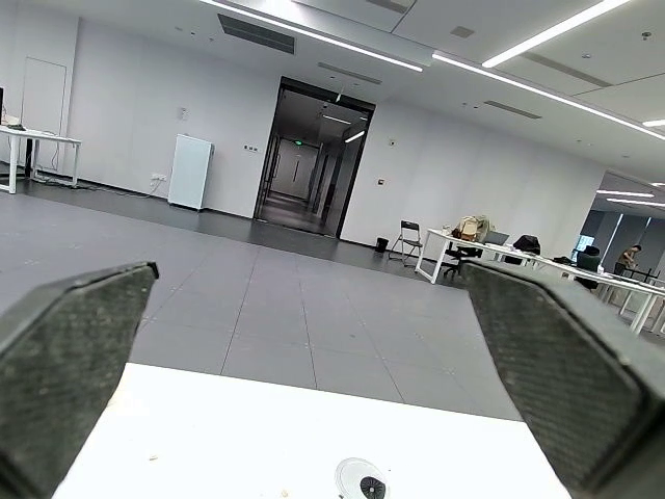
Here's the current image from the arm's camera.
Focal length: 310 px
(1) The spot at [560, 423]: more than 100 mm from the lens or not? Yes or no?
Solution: No
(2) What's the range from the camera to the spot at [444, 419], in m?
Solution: 0.451
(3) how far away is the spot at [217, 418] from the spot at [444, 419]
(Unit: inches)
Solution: 12.2
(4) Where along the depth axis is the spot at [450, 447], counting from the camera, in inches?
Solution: 15.8
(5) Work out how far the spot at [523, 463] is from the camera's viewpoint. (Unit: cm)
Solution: 40.8
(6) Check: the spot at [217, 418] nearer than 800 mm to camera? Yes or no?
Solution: Yes
